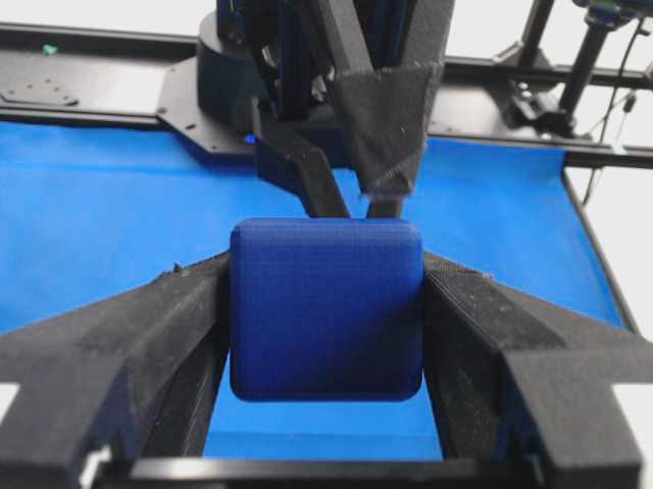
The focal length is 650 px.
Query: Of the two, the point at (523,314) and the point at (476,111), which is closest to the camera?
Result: the point at (523,314)
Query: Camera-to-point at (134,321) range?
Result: about 10.7 cm
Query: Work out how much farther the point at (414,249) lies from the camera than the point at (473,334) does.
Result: about 4.2 cm
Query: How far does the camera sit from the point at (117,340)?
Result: about 9.8 cm
